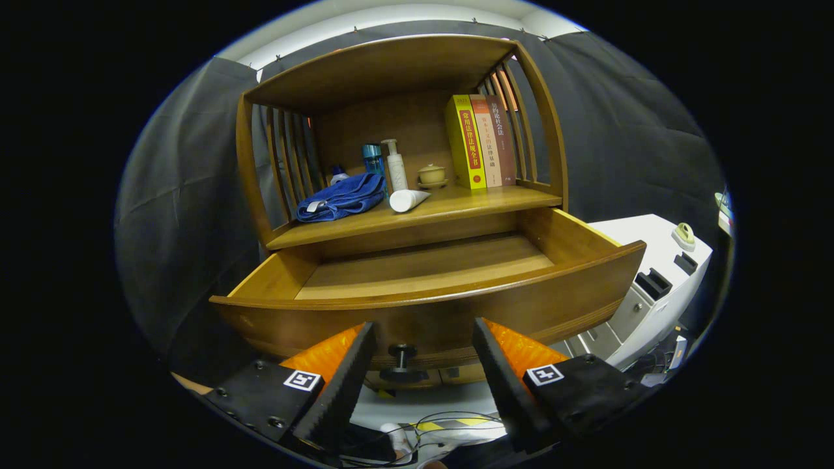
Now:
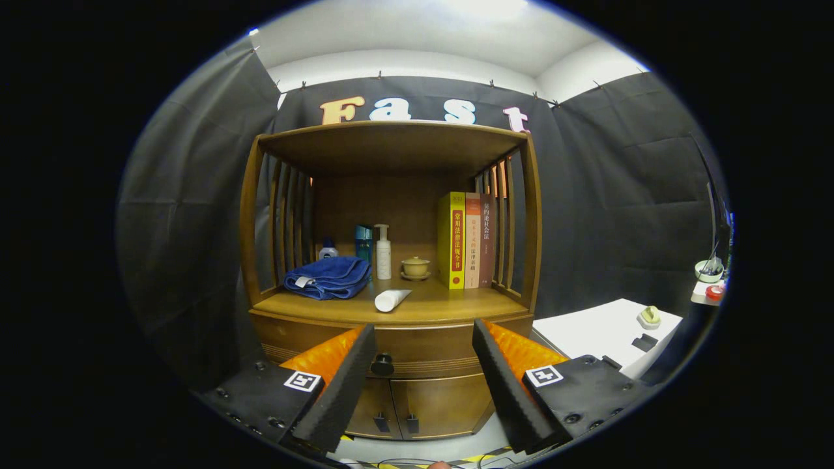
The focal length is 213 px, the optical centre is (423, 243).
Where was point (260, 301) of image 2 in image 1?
[274, 239]
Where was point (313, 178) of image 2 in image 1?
[310, 117]
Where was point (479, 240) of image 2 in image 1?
[494, 136]
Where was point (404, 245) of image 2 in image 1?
[417, 157]
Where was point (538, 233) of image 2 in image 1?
[552, 115]
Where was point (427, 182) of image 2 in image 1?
[428, 96]
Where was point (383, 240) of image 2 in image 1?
[393, 154]
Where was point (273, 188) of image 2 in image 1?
[270, 133]
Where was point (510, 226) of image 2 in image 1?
[522, 118]
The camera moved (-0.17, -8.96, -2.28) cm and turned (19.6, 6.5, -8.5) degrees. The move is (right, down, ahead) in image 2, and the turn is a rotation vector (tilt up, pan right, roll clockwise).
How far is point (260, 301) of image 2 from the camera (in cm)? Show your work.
In image 1: (274, 239)
Lens distortion: too large to triangulate
Estimated depth: about 33.8 cm
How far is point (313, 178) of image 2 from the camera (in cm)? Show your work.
In image 1: (310, 117)
Lens distortion: too large to triangulate
Estimated depth: about 64.0 cm
